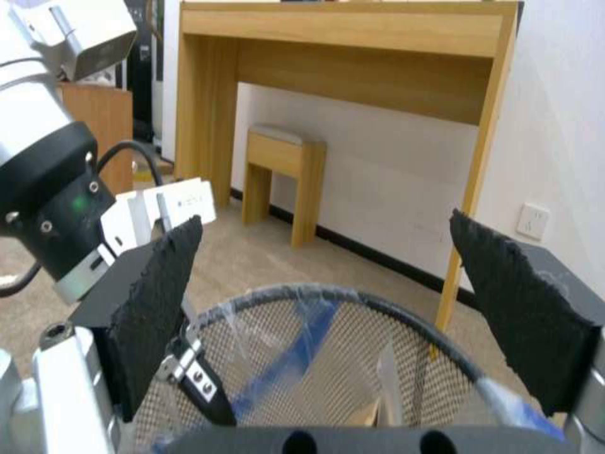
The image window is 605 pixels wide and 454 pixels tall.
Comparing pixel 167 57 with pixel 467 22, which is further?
pixel 167 57

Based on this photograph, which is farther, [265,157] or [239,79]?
[239,79]

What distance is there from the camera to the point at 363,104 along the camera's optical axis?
56.14 inches

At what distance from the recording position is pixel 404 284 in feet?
4.430

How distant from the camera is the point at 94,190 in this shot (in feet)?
0.563

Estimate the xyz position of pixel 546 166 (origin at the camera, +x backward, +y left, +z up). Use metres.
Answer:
(-1.080, -0.859, 0.167)

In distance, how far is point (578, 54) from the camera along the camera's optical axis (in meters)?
1.006

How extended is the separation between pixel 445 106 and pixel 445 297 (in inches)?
22.41

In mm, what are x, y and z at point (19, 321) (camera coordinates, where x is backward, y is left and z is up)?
(-767, 727, -176)

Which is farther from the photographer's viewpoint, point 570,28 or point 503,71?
point 570,28

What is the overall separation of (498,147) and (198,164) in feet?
4.613

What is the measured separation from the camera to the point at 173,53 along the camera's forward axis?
2.207 m

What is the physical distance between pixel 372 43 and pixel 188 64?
37.68 inches

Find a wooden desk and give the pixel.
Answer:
[352, 57]

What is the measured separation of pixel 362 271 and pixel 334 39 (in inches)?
29.17

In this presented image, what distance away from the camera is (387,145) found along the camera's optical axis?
4.563 ft

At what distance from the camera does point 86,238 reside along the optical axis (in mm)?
167

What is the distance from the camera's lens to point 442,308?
35.71 inches
